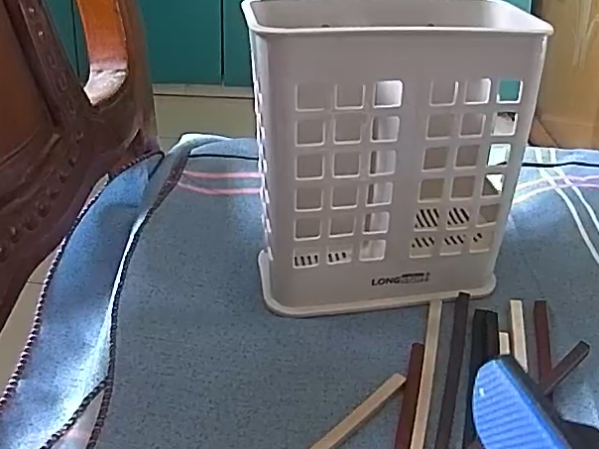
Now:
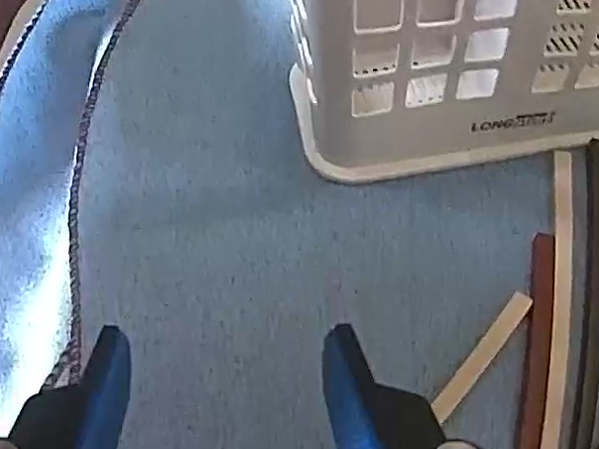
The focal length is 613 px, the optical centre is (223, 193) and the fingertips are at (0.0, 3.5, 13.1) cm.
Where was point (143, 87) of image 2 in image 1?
[163, 248]
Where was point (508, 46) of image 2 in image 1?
[389, 223]
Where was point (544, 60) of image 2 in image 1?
[416, 234]
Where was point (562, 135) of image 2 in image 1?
[438, 291]
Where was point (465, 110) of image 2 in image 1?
[366, 269]
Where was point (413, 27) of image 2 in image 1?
[329, 209]
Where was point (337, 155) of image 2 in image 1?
[284, 298]
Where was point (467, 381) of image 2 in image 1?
[357, 420]
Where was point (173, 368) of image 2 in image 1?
[169, 400]
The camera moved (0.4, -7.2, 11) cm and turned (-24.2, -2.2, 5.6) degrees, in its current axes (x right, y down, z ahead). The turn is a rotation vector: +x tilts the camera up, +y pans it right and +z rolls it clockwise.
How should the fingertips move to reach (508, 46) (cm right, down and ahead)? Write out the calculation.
Same point in image 1: (389, 223)
Lens distortion: too large to triangulate
Depth by eye ≈ 16.5 cm
Right of the camera ≈ 8.5 cm
Down from the camera ≈ -4.4 cm
Offset = (right, down, depth) - fingertips = (8.5, -4.4, 16.5) - (0.0, 3.5, 13.1) = (8.5, -7.9, 3.4) cm
Between the fingers? no
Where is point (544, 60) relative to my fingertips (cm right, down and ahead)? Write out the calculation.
Same point in image 1: (416, 234)
Lens distortion: too large to triangulate
Depth by eye ≈ 17.0 cm
Right of the camera ≈ 10.1 cm
Down from the camera ≈ -4.2 cm
Offset = (right, down, depth) - fingertips = (10.1, -4.2, 17.0) - (0.0, 3.5, 13.1) = (10.1, -7.7, 3.9) cm
Between the fingers? no
